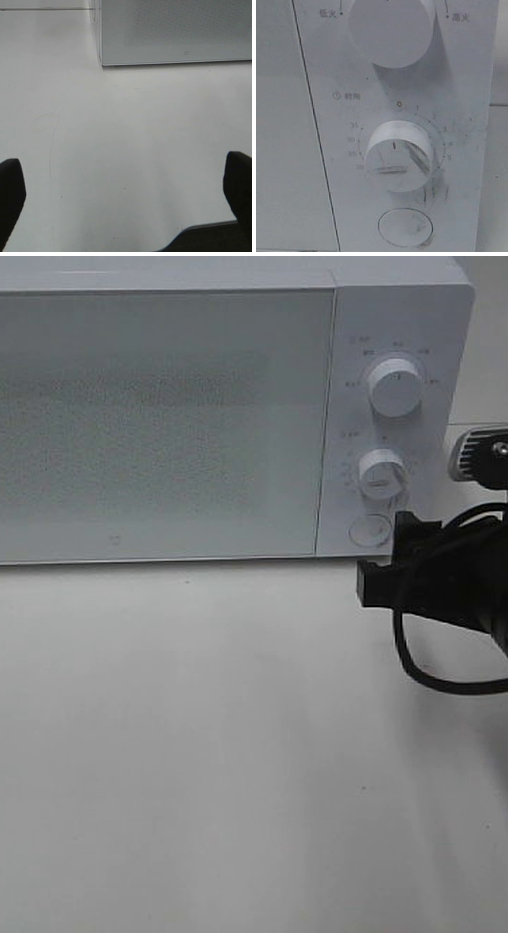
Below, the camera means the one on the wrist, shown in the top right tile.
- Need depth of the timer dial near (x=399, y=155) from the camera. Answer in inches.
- Approx. 8.8 in
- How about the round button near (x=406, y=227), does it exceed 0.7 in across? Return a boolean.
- True
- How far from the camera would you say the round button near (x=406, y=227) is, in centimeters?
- Approx. 27.7 cm
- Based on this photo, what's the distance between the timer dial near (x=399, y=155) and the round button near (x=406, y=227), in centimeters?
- Approx. 7.1 cm
